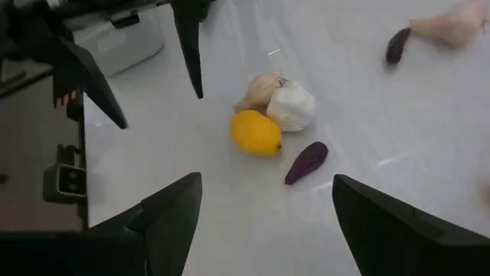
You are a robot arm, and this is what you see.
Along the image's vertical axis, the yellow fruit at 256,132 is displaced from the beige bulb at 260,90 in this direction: down.
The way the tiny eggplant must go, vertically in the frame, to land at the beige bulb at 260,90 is up.
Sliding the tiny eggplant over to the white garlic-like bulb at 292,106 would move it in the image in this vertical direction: up.
